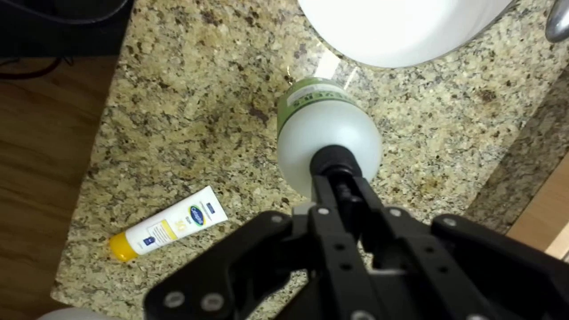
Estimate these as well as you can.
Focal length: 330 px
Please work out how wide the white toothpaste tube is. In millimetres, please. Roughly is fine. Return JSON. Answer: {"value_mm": 46}
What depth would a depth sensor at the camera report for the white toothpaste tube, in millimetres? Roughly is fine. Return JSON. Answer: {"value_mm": 476}
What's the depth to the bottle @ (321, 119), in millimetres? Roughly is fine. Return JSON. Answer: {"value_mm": 193}
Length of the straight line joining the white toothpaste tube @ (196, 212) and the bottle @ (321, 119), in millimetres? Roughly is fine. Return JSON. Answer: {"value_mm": 335}
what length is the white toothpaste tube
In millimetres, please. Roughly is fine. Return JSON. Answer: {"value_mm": 166}
